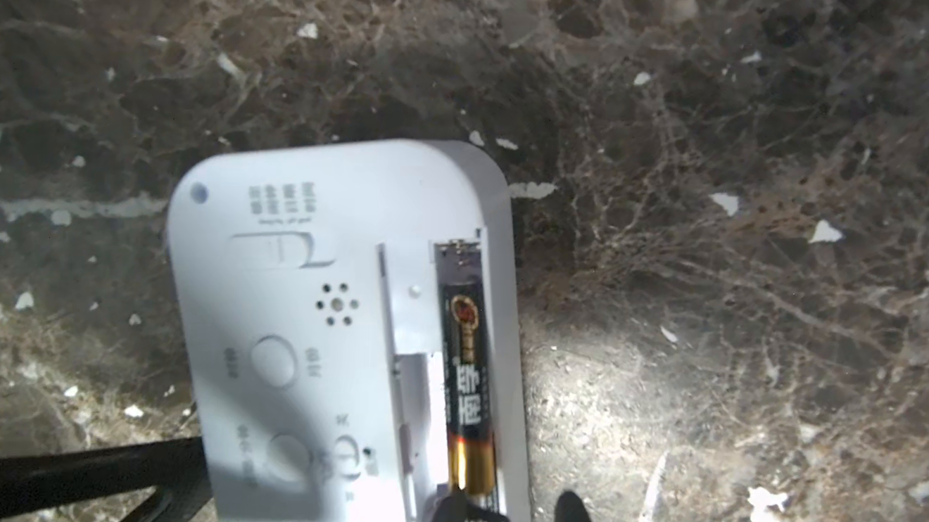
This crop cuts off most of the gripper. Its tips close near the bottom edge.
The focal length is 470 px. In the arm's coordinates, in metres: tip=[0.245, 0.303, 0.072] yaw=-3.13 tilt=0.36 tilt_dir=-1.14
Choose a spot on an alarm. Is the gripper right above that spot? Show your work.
Alarm: pixel (305, 318)
Spot straight below the gripper: (524, 438)
Gap right in the image ≈ -0.049 m
Gap up in the image ≈ 0.032 m
Image right, in the arm's axes = (cos(yaw), sin(yaw)) = (cos(-3.13), sin(-3.13)) = (-1.000, -0.012)
Image up, in the arm's axes = (-sin(yaw), cos(yaw)) = (0.012, -1.000)
Move = gap right * image right + gap up * image up = -0.049 * (-1.000, -0.012) + 0.032 * (0.012, -1.000) = (0.049, -0.031) m
Goal = tip + move = (0.245, 0.303) + (0.049, -0.031) = (0.294, 0.272) m
Distance to move = sqrt(0.049^2 + (-0.031)^2) = 0.058 m
Lined up (within 0.02 m)? 0.058 >= 0.02, so no
